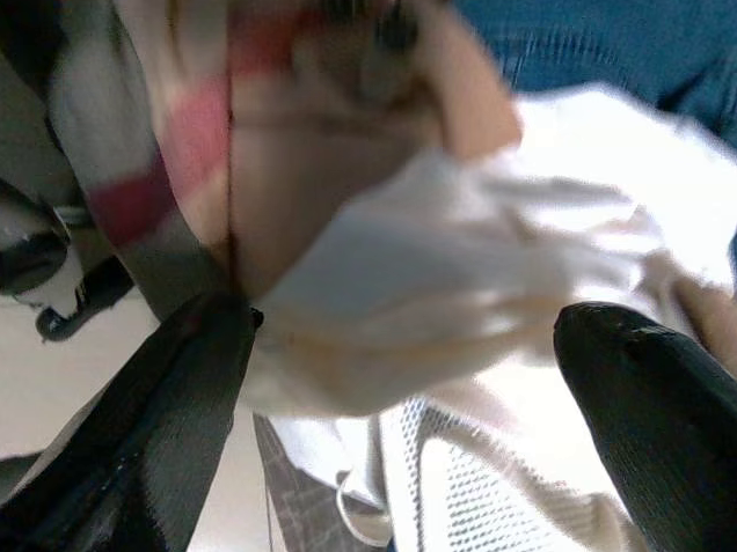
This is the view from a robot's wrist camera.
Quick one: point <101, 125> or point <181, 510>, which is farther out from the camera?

point <101, 125>

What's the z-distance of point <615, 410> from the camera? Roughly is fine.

8 cm

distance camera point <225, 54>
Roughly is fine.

11 cm

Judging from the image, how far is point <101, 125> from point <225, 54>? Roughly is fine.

4 cm

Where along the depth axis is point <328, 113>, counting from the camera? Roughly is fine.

10 cm

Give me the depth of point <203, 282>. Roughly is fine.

11 cm

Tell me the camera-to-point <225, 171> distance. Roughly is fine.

11 cm

